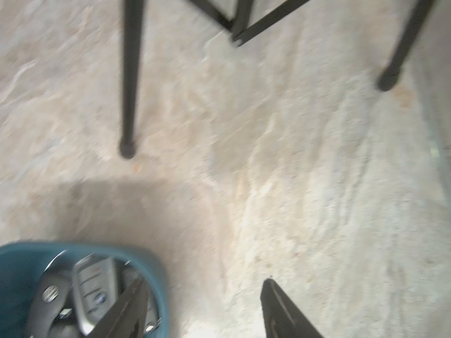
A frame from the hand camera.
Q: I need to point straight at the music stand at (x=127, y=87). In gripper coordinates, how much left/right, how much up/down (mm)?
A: 60 mm to the left / 81 mm up.
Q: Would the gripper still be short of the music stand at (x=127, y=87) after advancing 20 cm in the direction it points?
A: No.
